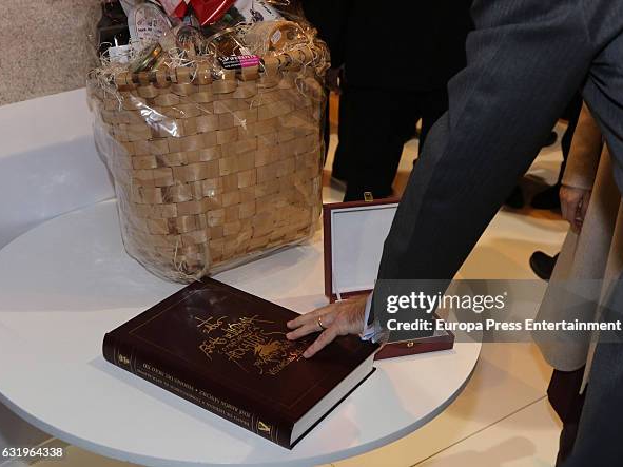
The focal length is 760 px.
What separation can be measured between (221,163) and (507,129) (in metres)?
0.44

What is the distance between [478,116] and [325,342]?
0.35m

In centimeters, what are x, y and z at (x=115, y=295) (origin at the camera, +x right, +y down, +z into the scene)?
(-28, 9, 108)

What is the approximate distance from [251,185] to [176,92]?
0.18 meters

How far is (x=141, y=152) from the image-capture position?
1.01m

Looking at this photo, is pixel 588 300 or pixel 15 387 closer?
pixel 15 387

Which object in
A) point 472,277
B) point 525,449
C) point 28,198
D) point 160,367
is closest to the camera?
point 160,367

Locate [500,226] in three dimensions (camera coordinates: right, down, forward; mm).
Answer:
(662, -26, 2674)

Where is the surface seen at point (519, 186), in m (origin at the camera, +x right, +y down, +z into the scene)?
(0.80, -0.18, 2.94)

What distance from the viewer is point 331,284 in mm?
1074

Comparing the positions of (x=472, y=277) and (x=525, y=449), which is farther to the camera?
(x=472, y=277)

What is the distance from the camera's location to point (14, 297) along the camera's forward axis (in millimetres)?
1068

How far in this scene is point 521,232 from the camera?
8.67 feet

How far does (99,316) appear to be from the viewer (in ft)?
3.41

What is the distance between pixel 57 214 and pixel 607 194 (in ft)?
3.10

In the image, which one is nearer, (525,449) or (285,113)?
(285,113)

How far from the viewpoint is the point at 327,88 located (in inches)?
48.0

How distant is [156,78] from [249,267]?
335mm

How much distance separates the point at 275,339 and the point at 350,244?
20cm

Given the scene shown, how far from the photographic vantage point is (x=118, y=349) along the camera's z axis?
93 centimetres

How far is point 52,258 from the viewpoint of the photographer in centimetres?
116

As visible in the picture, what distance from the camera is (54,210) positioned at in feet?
4.26

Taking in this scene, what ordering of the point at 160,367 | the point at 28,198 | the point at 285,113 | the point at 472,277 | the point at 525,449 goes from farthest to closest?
the point at 472,277 → the point at 525,449 → the point at 28,198 → the point at 285,113 → the point at 160,367
